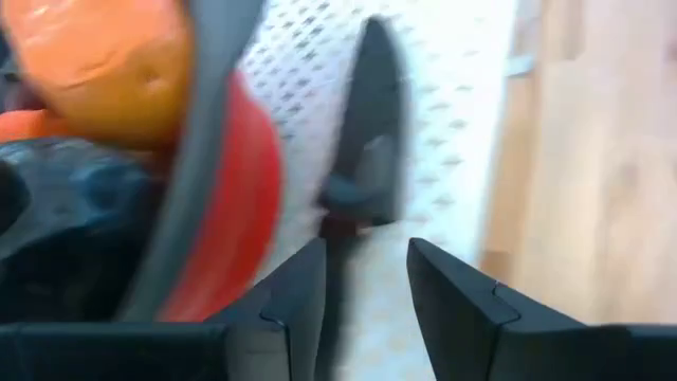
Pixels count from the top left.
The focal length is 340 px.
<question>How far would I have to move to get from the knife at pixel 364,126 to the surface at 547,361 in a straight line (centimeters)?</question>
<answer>Best guess: 11 cm.</answer>
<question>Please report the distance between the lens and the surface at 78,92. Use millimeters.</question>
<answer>It's about 91 mm away.</answer>
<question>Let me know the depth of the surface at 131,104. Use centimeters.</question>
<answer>Estimated at 10 cm.</answer>
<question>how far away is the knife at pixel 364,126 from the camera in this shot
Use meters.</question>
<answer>Around 0.14 m.</answer>
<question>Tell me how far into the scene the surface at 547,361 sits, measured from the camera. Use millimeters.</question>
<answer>Somewhere near 46 mm.</answer>
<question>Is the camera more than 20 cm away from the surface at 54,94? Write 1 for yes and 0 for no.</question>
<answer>0</answer>
